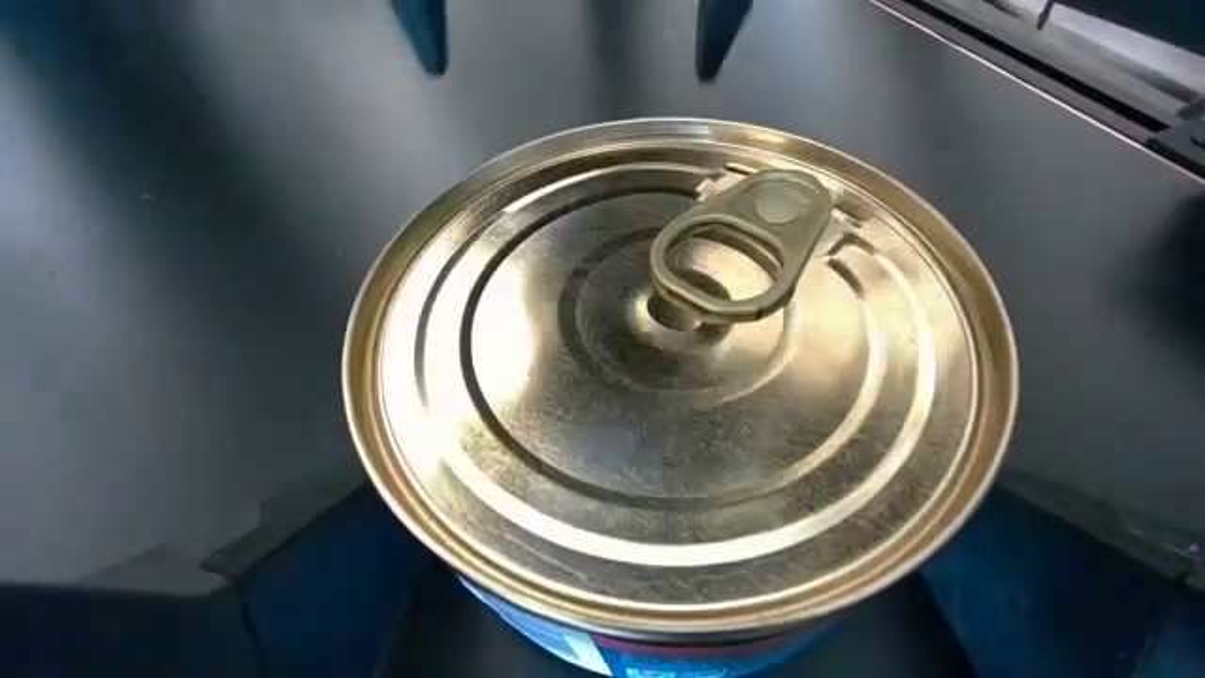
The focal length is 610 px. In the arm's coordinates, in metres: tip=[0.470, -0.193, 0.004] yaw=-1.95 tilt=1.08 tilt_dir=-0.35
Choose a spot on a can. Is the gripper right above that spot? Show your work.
Can: at (680, 351)
Going straight down, the gripper lands at: (664, 452)
Error right in the image ≈ 0.001 m
Error up in the image ≈ -0.006 m (measured parallel to the ground, though from here the point appears above the landing spot)
Image right, in the arm's axes = (cos(yaw), sin(yaw)) = (cos(-1.95), sin(-1.95)) = (-0.370, -0.929)
Image up, in the arm's axes = (-sin(yaw), cos(yaw)) = (0.929, -0.370)
Move = error right · image right + error up · image up = 0.001 · (-0.370, -0.929) + (-0.006) · (0.929, -0.370) = (-0.006, 0.001) m
Goal = tip + move = (0.470, -0.193) + (-0.006, 0.001) = (0.464, -0.192) m
Distance to move = √((-0.006)² + 0.001²) = 0.006 m
Lined up (within 0.02 m)? 0.006 < 0.02, so yes
